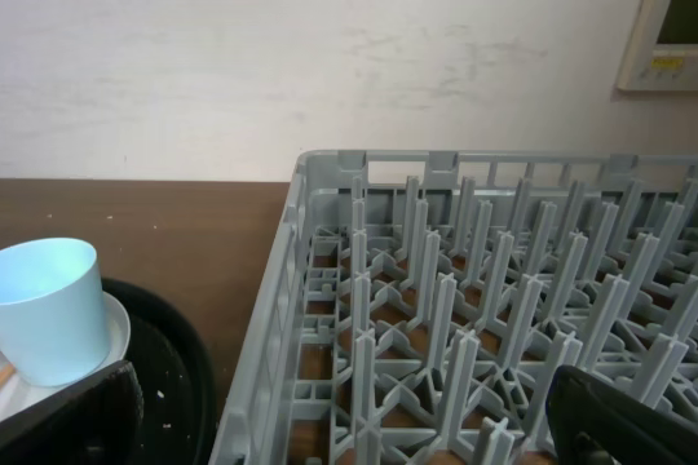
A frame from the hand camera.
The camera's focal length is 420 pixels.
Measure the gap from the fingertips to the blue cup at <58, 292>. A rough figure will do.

approx. 23 cm

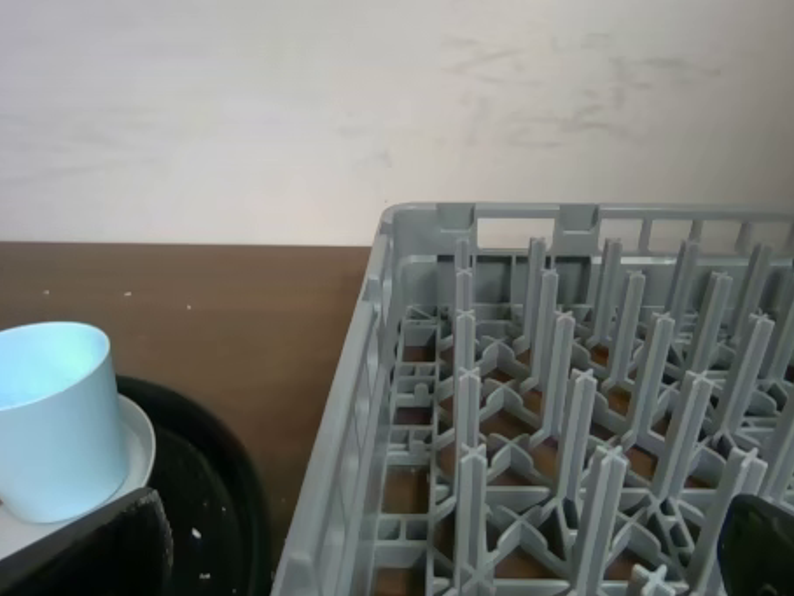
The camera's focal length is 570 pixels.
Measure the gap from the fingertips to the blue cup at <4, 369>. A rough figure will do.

approx. 30 cm

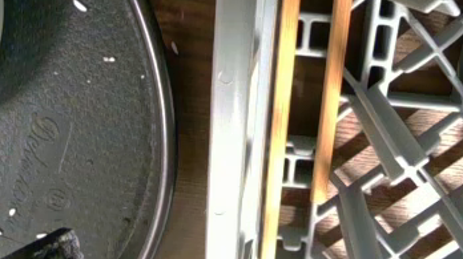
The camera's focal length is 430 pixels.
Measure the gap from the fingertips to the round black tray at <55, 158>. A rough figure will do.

approx. 18 cm

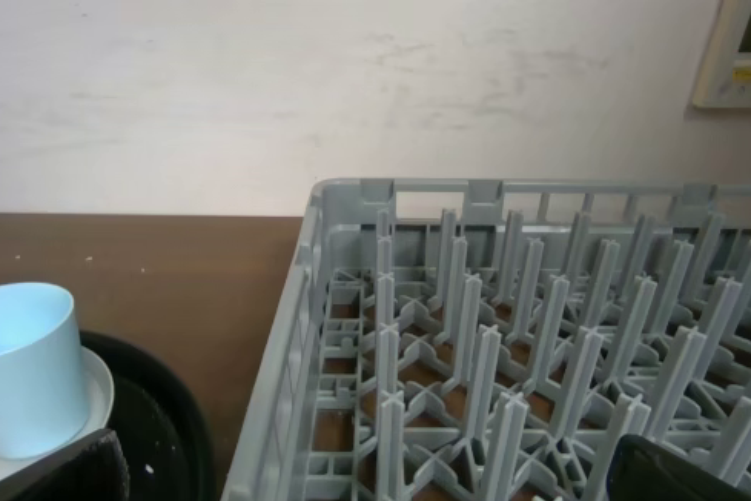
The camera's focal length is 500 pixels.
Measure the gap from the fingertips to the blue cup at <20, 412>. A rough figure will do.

approx. 26 cm

